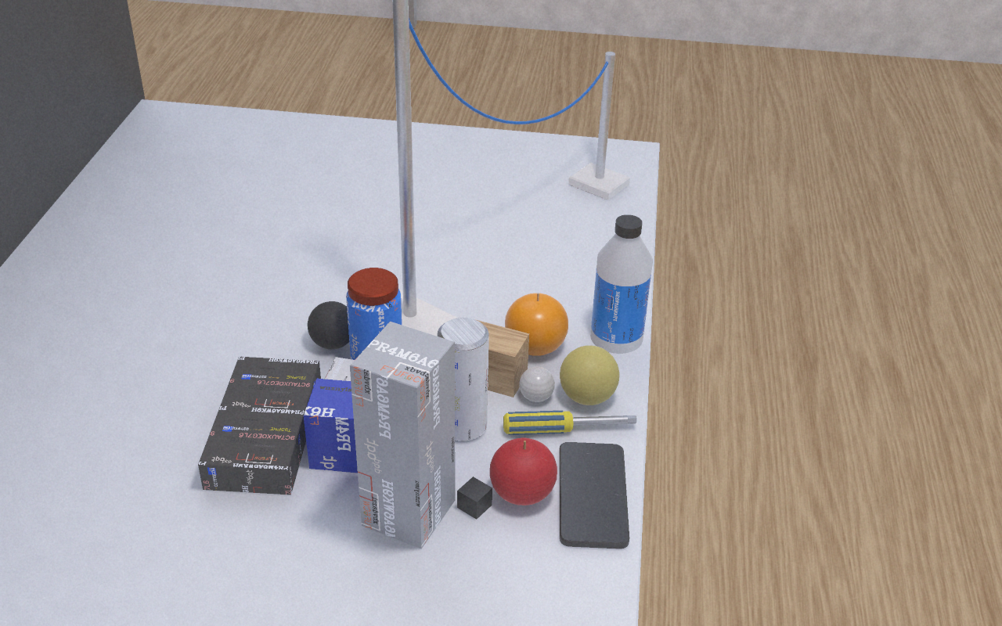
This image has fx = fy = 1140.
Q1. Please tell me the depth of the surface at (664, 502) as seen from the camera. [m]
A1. 2.36 m

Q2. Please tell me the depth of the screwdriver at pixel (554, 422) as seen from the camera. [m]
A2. 1.23 m

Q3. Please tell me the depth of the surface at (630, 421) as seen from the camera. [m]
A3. 1.25 m

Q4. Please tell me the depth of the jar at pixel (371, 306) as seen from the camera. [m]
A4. 1.26 m

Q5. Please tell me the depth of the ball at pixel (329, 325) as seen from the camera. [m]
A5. 1.32 m

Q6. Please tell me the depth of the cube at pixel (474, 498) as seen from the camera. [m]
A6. 1.13 m

